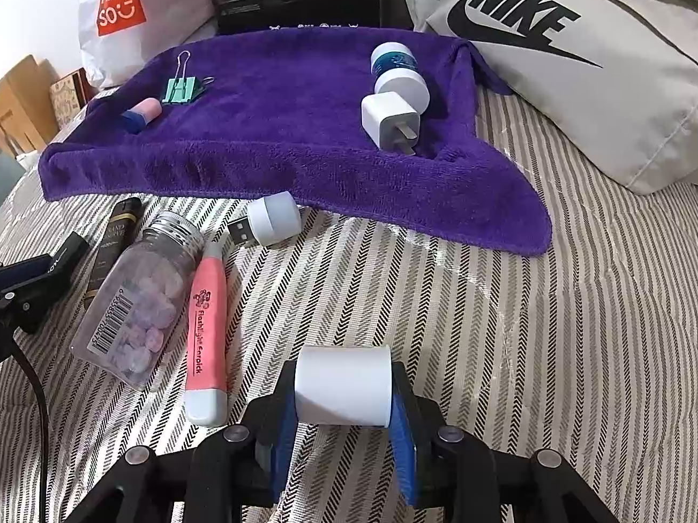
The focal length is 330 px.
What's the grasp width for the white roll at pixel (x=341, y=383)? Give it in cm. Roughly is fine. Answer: Approx. 3 cm.
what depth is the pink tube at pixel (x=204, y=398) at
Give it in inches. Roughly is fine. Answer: Approx. 4 in.
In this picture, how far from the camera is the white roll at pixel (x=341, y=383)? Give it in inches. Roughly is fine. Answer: Approx. 4 in.
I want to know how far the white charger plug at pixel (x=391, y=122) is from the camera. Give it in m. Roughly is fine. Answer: Approx. 0.17 m.
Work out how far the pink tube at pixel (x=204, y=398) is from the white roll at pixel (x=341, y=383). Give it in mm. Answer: Approx. 56 mm.
